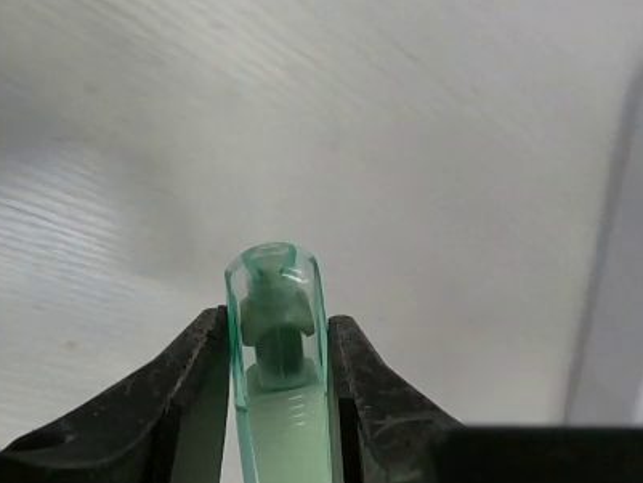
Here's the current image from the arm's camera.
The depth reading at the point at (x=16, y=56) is 17 cm.
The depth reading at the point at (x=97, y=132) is 19 cm.
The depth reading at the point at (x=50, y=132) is 18 cm.
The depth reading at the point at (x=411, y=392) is 10 cm.
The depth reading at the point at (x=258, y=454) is 16 cm.
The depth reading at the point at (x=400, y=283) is 28 cm.
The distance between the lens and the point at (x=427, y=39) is 24 cm.
